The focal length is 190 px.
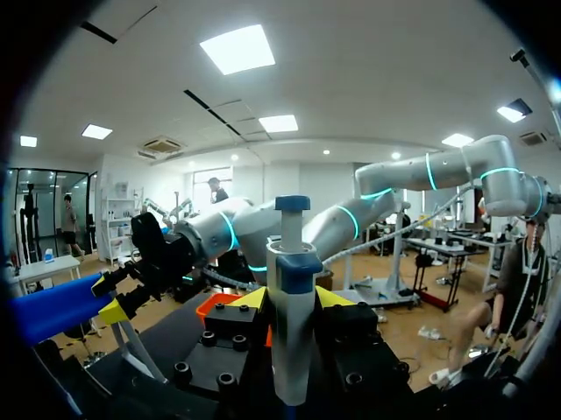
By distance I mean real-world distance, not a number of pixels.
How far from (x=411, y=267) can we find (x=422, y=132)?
8.929 ft

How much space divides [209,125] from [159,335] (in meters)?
3.269

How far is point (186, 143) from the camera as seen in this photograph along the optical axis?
3.366 metres

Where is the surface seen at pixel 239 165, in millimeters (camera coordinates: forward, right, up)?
(5417, -1526, 1640)

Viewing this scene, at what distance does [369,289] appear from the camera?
2.128 m

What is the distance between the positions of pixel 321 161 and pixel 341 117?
2.411 m

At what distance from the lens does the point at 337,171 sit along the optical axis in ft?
16.851

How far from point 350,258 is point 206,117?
2910 millimetres

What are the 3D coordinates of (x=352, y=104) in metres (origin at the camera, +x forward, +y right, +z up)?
(2.241, 0.927, 1.683)

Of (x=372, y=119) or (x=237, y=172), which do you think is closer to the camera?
(x=372, y=119)

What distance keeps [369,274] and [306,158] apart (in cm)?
337.9

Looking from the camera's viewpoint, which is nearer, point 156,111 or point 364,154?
point 156,111

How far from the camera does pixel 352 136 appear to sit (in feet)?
11.307

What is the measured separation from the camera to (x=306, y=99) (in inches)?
86.64

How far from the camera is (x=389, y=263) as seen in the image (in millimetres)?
3544

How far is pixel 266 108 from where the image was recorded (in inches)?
96.08

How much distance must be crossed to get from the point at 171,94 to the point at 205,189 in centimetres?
438.5

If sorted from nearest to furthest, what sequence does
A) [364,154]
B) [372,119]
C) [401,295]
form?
[401,295], [372,119], [364,154]

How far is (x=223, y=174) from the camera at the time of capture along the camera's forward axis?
220.70 inches

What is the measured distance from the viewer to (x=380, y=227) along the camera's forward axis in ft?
14.747

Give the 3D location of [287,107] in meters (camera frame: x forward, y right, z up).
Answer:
(2.420, -0.023, 1.674)

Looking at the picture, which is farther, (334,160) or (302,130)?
(334,160)

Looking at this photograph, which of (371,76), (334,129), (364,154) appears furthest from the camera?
(364,154)
